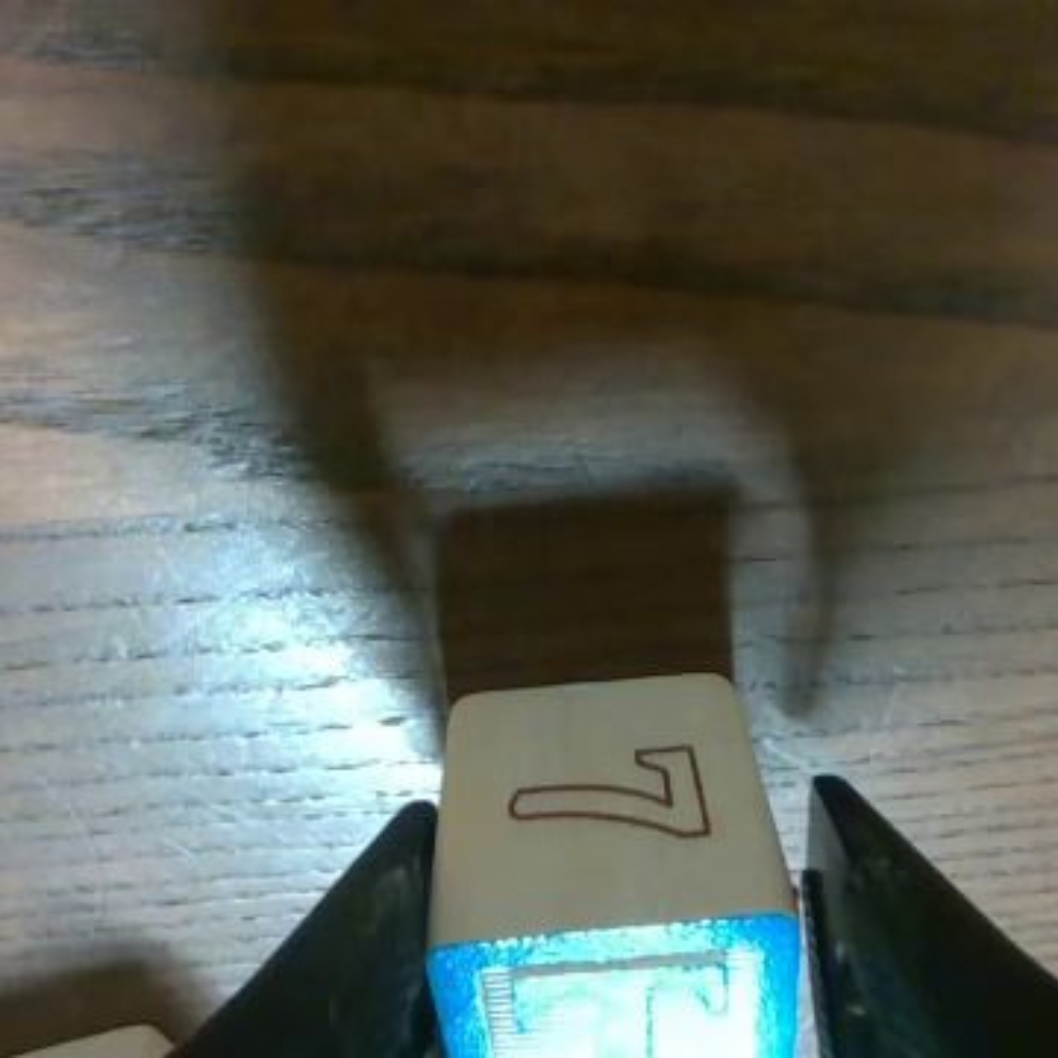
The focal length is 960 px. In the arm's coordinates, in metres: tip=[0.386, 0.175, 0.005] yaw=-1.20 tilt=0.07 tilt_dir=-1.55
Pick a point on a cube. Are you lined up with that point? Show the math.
Cube: at (615, 924)
Going straight down, the gripper lands at: (600, 874)
Offset right in the picture ≈ 0.001 m
Offset up in the picture ≈ 0.011 m, ignoring height (the point only appears below the landing spot because of the viewpoint)
Picture right, in the arm's axes = (cos(yaw), sin(yaw)) = (cos(-1.20), sin(-1.20)) = (0.362, -0.932)
Picture up, in the arm's axes = (-sin(yaw), cos(yaw)) = (0.932, 0.362)
Move = offset right · picture right + offset up · picture up = 0.001 · (0.362, -0.932) + 0.011 · (0.932, 0.362) = (0.011, 0.003) m
Target = tip + move = (0.386, 0.175) + (0.011, 0.003) = (0.397, 0.178) m
Distance to move = √(0.011² + 0.003²) = 0.011 m
Lined up (within 0.02 m)? 0.011 < 0.02, so yes
